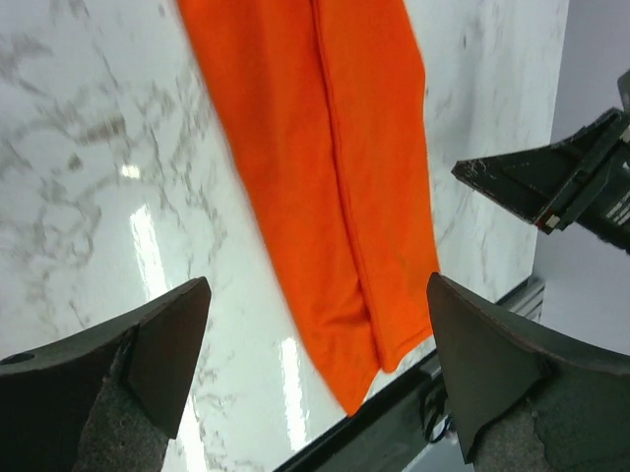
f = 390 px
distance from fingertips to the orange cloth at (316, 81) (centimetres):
16.9
